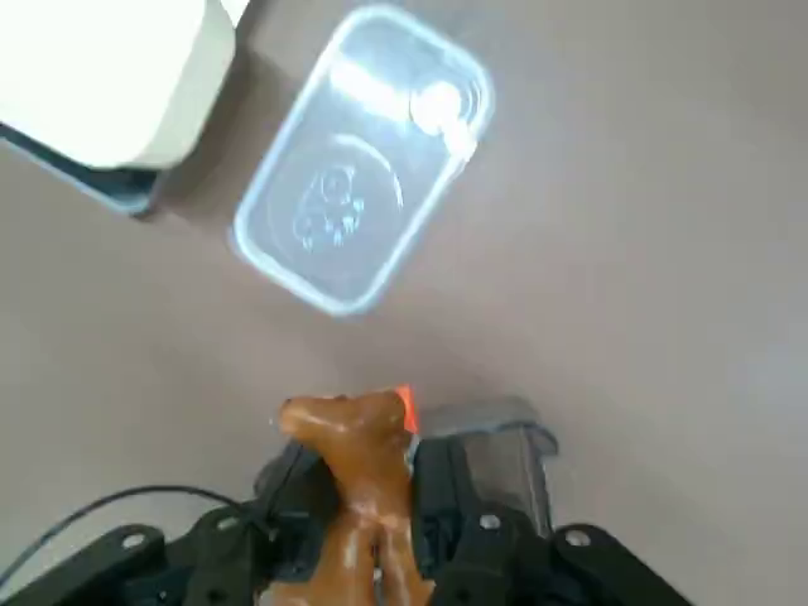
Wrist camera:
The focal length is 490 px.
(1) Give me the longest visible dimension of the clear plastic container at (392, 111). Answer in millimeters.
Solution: 193 mm
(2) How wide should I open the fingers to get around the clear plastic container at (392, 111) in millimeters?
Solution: 114 mm
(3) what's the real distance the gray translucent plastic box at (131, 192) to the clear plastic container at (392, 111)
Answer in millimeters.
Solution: 183 mm
